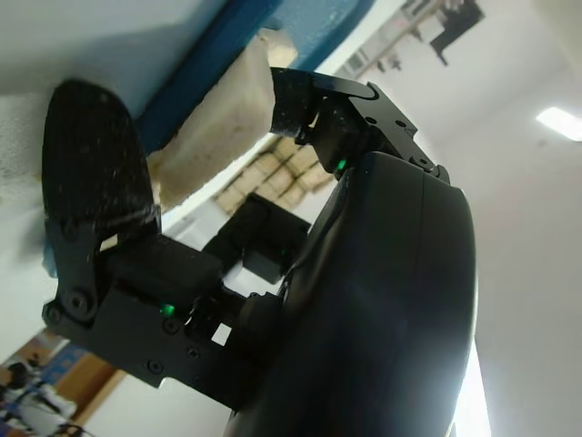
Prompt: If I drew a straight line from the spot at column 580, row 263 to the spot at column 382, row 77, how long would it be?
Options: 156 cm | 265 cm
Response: 265 cm

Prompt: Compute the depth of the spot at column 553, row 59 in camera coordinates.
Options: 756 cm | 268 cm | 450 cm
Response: 268 cm

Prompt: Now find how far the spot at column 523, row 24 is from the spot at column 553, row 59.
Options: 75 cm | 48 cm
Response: 48 cm

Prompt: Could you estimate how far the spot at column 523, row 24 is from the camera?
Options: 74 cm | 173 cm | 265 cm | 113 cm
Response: 265 cm

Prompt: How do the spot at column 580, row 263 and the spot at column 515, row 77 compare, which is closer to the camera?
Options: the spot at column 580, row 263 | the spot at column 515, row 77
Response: the spot at column 580, row 263

